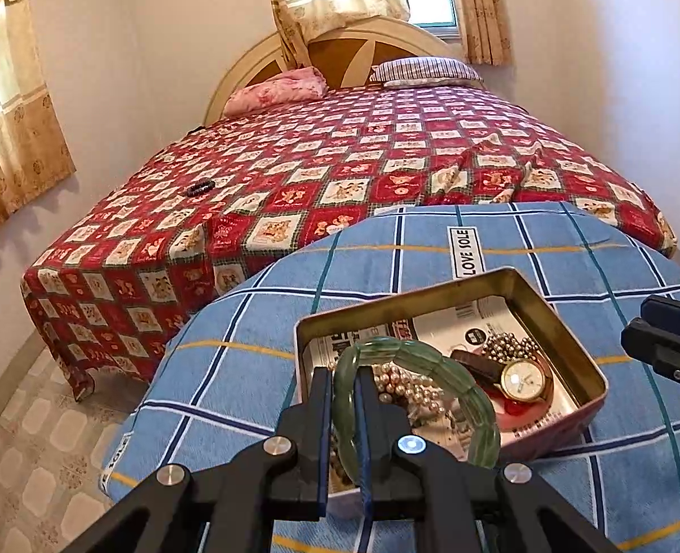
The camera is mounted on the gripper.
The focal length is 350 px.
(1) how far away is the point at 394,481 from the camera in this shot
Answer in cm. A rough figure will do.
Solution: 7
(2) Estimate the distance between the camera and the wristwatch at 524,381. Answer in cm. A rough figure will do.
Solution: 22
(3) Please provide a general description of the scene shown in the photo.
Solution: The photo shows a bedroom with a bed covered in a red patterned spread. In the foreground, a tin of jewelry rests on a blue checked cloth. A black gripper holds a green bangle at the tin.
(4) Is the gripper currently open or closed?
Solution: The gripper is closed on a green bangle.
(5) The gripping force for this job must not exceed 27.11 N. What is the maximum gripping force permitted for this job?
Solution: The maximum permitted gripping force is 27.11 N.
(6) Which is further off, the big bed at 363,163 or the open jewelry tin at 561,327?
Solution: big bed
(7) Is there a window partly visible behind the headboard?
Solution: Yes, a window is partly visible behind the headboard.
